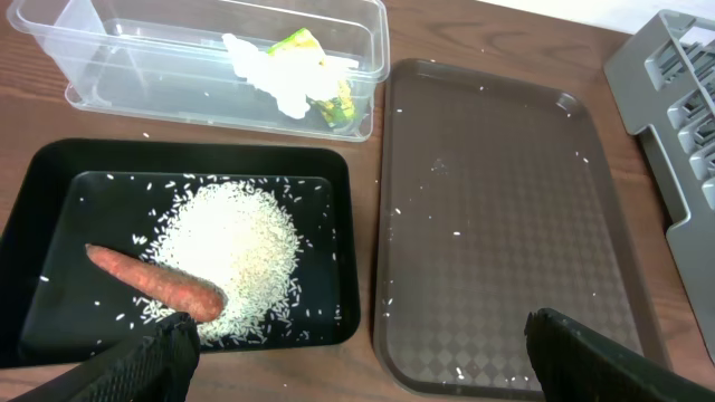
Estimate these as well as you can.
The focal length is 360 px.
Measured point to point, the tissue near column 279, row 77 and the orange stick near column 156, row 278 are 0.207 meters apart.
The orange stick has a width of 0.025 meters.
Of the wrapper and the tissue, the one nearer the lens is the tissue.
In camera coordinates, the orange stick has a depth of 0.292 meters.
